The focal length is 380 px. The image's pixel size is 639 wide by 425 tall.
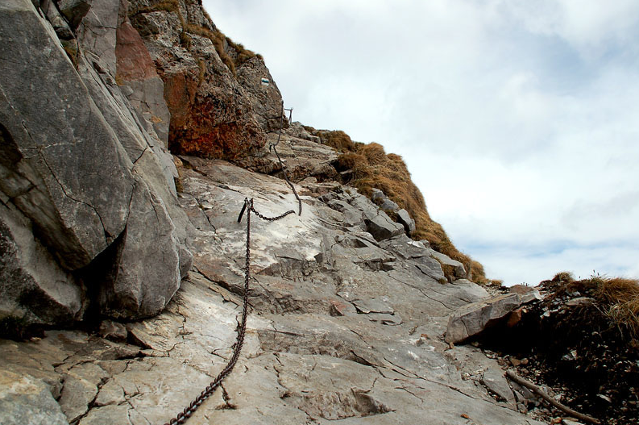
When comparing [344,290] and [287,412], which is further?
[344,290]

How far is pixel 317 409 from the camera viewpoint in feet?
13.1

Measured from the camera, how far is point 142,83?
9589 mm

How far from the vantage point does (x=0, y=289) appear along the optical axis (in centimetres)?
326

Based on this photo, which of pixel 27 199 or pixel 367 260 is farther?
pixel 367 260

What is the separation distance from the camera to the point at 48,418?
260 centimetres

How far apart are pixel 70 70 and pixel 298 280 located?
18.0 feet

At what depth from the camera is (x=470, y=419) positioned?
447cm

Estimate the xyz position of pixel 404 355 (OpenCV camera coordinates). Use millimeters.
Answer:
(1414, 2383, 6336)

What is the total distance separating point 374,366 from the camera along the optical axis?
5.59 metres

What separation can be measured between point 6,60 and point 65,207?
134cm

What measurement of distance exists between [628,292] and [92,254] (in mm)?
7759

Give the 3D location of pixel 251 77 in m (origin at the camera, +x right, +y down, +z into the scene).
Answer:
(-3.48, -6.96, 19.54)

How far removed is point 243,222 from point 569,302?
6391 mm

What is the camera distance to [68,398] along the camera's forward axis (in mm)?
2938

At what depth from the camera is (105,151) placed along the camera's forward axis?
159 inches

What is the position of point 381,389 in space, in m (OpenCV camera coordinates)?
(0.79, 2.24, 4.82)

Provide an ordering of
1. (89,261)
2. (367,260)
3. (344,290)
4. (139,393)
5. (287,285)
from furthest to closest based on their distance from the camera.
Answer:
1. (367,260)
2. (344,290)
3. (287,285)
4. (89,261)
5. (139,393)

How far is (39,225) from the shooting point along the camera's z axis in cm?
361

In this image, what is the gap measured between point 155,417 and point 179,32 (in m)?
11.6

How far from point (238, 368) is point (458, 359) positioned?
159 inches

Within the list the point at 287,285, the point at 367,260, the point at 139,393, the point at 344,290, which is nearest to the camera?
the point at 139,393
